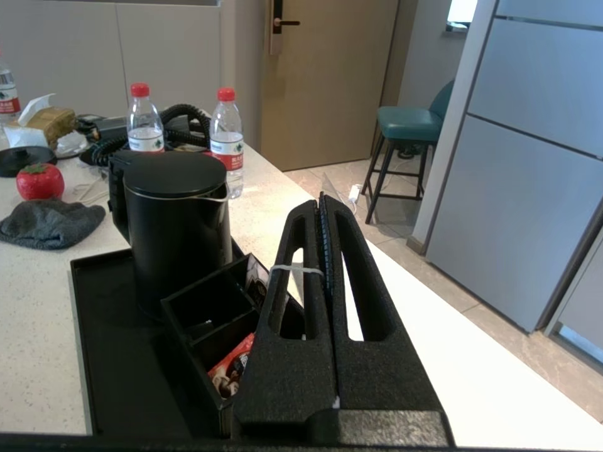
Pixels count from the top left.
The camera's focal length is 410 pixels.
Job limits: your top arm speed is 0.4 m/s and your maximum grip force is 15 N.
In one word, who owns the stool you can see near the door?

Unknown

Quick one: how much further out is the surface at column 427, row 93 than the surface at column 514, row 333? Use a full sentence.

From the viewpoint, the surface at column 427, row 93 is farther than the surface at column 514, row 333 by approximately 184 cm.

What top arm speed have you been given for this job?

My top arm speed for this job is 0.4 m/s.

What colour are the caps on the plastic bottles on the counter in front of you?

Red

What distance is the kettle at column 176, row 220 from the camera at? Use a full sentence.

Measured from the camera, the kettle at column 176, row 220 is 44 cm away.

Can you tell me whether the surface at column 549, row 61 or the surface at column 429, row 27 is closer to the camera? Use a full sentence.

In the comparison between the surface at column 549, row 61 and the surface at column 429, row 27, the closer to the camera is the surface at column 549, row 61.

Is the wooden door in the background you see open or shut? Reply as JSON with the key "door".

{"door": "shut"}

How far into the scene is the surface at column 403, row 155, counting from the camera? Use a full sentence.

The surface at column 403, row 155 is at a depth of 292 cm.

